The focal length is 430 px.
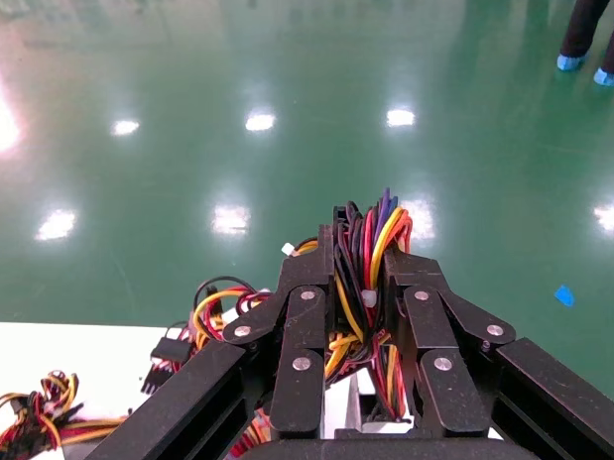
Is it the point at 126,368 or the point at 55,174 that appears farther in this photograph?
the point at 55,174

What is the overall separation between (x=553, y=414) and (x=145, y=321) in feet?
4.981

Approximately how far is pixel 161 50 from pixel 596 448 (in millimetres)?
3018

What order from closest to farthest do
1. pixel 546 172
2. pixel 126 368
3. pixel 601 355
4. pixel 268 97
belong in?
pixel 126 368
pixel 601 355
pixel 546 172
pixel 268 97

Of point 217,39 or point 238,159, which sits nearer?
point 238,159

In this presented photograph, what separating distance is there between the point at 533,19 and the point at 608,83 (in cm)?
86.4

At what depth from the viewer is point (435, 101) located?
2.275 m

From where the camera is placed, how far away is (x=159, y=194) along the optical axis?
185.4 cm

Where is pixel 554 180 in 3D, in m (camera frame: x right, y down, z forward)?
(1.082, -0.214, 1.833)

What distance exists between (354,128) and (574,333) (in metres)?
1.311

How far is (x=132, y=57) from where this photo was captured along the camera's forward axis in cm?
264.0

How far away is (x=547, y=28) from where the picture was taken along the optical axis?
9.195 feet

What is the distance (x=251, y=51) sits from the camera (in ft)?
8.780

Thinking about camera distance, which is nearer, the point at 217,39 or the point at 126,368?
the point at 126,368

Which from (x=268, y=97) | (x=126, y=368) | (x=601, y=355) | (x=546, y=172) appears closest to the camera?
(x=126, y=368)

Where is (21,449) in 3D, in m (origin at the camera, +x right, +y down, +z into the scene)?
(-0.201, 0.155, 0.309)

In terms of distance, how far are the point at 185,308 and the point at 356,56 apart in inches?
74.05

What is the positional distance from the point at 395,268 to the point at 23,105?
274.1cm

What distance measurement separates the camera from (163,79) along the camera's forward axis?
97.08 inches

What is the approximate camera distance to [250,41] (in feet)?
9.080

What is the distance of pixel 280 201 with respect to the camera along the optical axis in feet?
5.955

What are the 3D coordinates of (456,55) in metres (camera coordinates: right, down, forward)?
(0.913, -1.066, 2.601)

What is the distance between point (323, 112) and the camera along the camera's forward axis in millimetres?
2229
